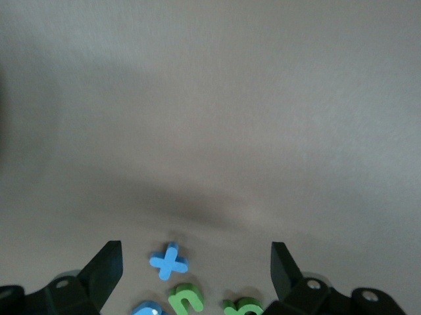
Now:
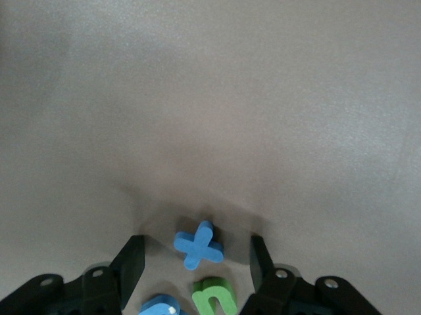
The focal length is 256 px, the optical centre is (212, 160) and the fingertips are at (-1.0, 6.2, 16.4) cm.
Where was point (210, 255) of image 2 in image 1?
[178, 268]
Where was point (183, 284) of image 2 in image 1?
[162, 291]
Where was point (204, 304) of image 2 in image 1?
[178, 304]
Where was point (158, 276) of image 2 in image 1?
[142, 287]
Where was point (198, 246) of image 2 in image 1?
[168, 262]
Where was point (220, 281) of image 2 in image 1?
[188, 286]
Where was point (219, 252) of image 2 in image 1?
[184, 264]
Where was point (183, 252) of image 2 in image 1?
[157, 268]
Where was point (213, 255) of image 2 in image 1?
[180, 267]
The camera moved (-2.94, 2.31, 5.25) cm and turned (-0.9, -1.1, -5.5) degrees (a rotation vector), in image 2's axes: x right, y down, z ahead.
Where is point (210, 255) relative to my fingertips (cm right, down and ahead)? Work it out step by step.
In image 1: (178, 268)
Lens distortion: small
Without the rotation = (178, 268) rotated by (0.9, 1.1, 5.5) degrees = (173, 260)
Parallax in x = 173 - 210 = -37 px
Pixels from centre = 173 - 212 = -39 px
Depth = (focal length * move right - pixels from centre * move ahead) / parallax = (256 * (-2.94) - (-39) * 5.25) / (-37) = (-752.64 - (-204.75)) / (-37) = -547.89 / (-37) = 14.8 cm
Right of the camera = (x - centre x) * depth / focal length = (210 - 212) * 14.8 / 256 = -0.1 cm
Down from the camera = (y - centre y) * depth / focal length = (255 - 160) * 14.8 / 256 = 5.5 cm
From the fingertips = (right, down, depth) - fingertips = (-0.1, 5.5, 14.8) - (-1.0, 6.2, 16.4) = (0.9, -0.7, -1.6) cm
Would closing now pinch that exact spot? yes
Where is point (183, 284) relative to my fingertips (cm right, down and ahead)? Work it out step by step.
In image 1: (162, 291)
Lens distortion: small
Without the rotation = (162, 291) rotated by (0.9, 1.1, 5.5) degrees = (155, 280)
Parallax in x = 155 - 183 = -28 px
Pixels from centre = 155 - 212 = -57 px
Depth = (focal length * move right - pixels from centre * move ahead) / parallax = (256 * (-2.94) - (-57) * 5.25) / (-28) = (-752.64 - (-299.25)) / (-28) = -453.39 / (-28) = 16.2 cm
Right of the camera = (x - centre x) * depth / focal length = (183 - 212) * 16.2 / 256 = -1.8 cm
Down from the camera = (y - centre y) * depth / focal length = (284 - 160) * 16.2 / 256 = 7.8 cm
From the fingertips = (right, down, depth) - fingertips = (-1.8, 7.8, 16.2) - (-1.0, 6.2, 16.4) = (-0.8, 1.6, -0.2) cm
Would closing now pinch that exact spot? maybe
